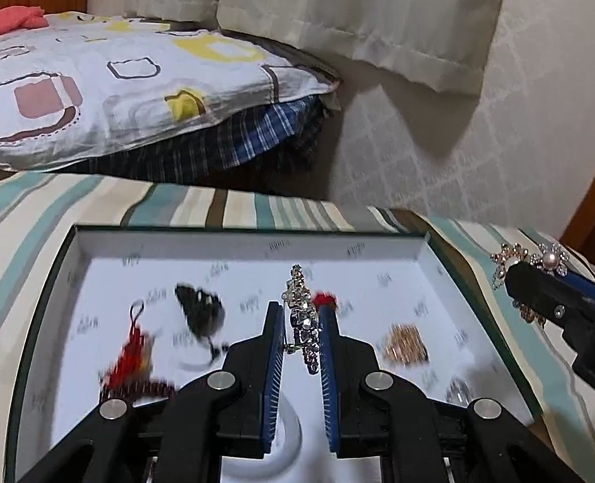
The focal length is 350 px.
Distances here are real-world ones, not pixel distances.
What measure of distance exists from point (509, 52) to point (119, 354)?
34.01 inches

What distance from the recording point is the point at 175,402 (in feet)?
0.220

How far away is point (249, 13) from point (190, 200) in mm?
798

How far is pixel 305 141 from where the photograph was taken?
3.223 ft

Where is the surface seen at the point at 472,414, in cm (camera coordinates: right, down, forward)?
(3.8, 3.8, 6.2)

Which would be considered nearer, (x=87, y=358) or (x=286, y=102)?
(x=87, y=358)

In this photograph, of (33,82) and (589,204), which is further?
(589,204)

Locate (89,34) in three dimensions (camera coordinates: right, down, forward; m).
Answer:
(-0.747, -0.726, 0.918)

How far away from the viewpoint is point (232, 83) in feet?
2.248

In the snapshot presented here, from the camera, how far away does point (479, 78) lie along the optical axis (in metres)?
0.652

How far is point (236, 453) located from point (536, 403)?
236mm

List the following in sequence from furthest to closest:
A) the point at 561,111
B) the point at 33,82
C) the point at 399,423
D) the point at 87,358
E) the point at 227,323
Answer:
the point at 561,111
the point at 33,82
the point at 227,323
the point at 87,358
the point at 399,423

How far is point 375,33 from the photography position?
738 millimetres

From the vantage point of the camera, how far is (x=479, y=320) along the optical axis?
0.852ft

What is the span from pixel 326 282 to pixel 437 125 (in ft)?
2.163

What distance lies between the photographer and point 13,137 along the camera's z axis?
0.387m

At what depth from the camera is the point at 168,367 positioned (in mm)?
208

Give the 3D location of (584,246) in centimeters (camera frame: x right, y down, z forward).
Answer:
(70.0, 1.9, 64.1)

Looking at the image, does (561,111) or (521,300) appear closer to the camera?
(521,300)

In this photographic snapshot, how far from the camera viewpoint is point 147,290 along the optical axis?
0.253m

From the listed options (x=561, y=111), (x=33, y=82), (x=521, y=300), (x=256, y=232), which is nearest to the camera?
(x=521, y=300)

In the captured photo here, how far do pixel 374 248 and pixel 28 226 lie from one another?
34.4cm

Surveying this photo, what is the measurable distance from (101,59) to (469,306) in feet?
2.678
